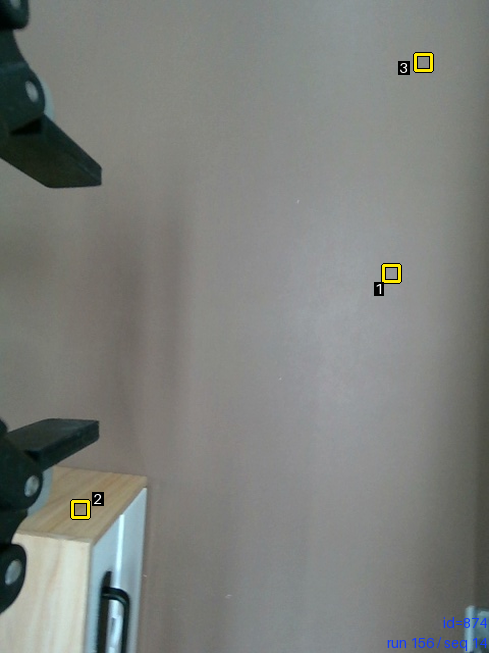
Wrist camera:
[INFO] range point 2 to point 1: 546 mm.
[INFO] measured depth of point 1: 598 mm.
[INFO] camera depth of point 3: 593 mm.
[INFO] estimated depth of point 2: 505 mm.
